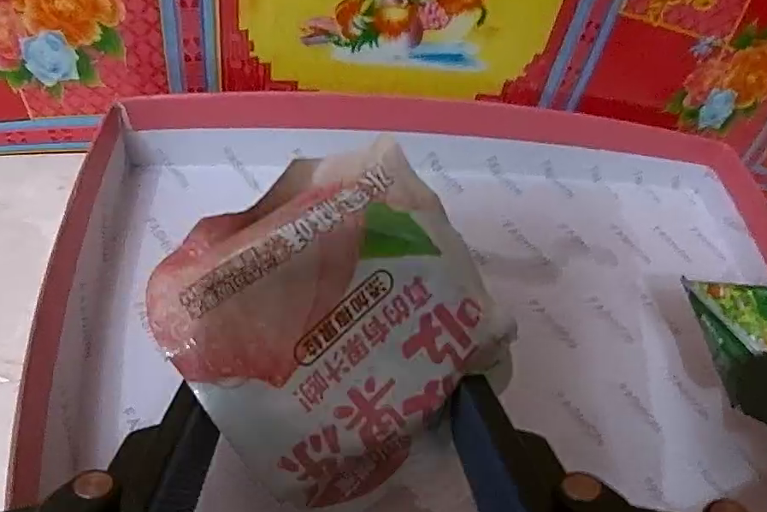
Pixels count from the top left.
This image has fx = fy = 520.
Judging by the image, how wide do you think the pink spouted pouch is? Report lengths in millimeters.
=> around 67 mm
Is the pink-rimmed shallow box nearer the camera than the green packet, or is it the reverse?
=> the green packet
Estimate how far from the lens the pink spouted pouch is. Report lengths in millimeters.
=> around 109 mm
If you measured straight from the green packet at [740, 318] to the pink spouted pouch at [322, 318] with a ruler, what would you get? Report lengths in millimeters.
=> around 120 mm
